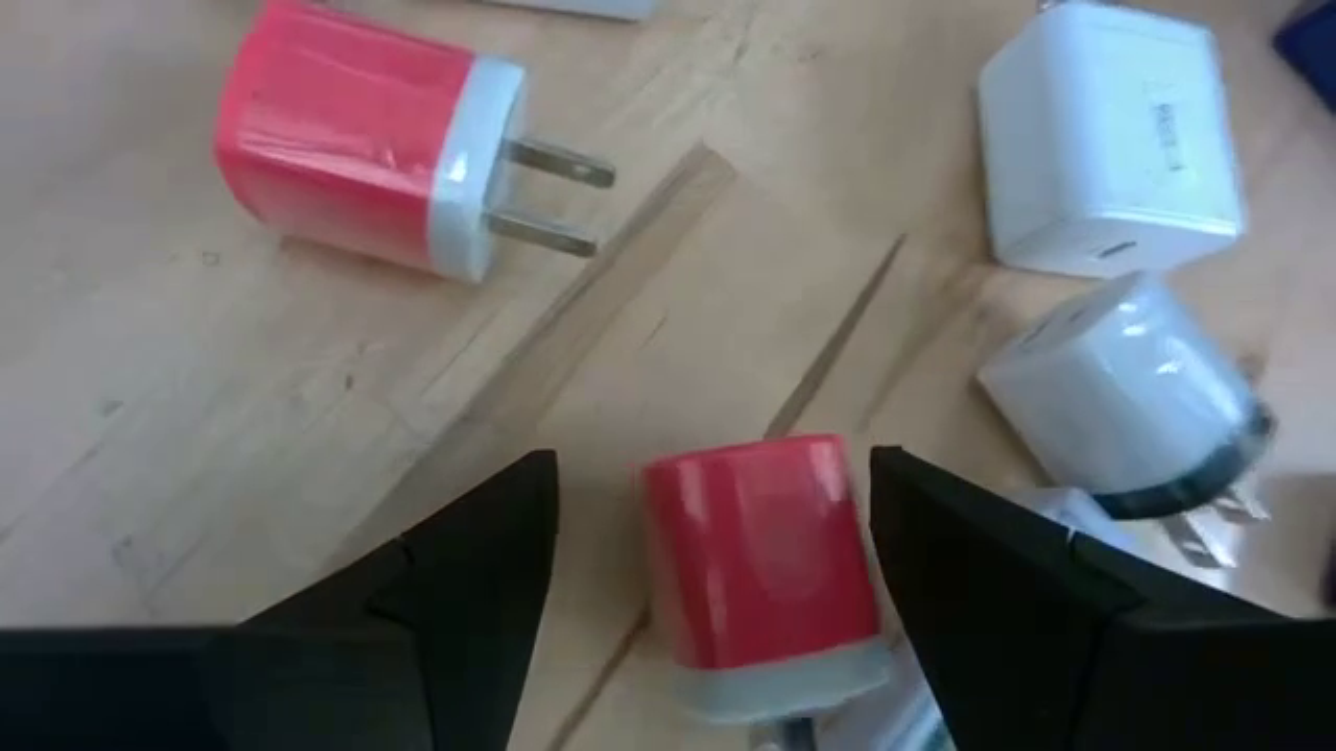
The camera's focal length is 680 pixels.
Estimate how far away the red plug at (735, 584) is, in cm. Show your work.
True size ≈ 2.9 cm
Edges: (656, 601), (864, 557)
Size in pixels = √((864 − 656)² + (601 − 557)²) = 213 px
Distance = focal length × true size / size in pixels = 680 × 2.9 / 213 = 9.3 cm
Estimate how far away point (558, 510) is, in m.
0.11
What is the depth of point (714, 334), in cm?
12.4
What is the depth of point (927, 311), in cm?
13.6
